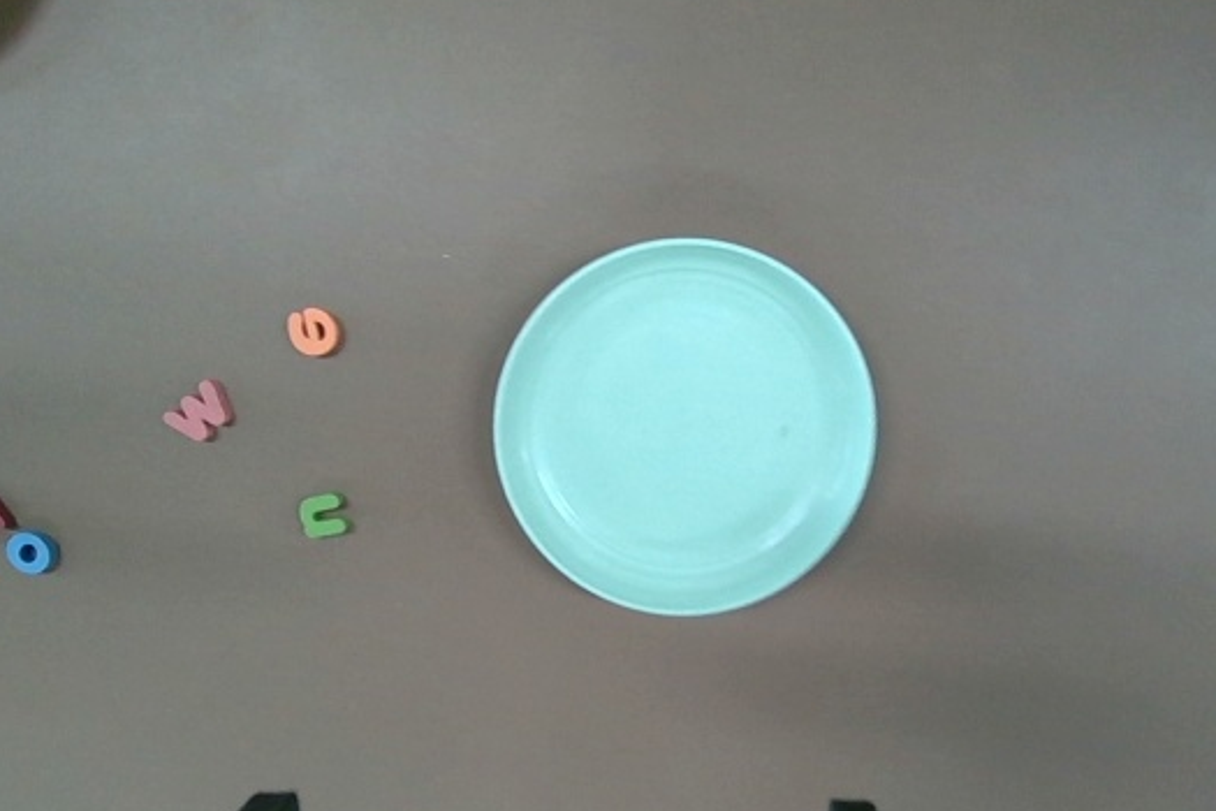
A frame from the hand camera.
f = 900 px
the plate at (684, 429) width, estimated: 19.9 cm
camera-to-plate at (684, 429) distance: 49.0 cm
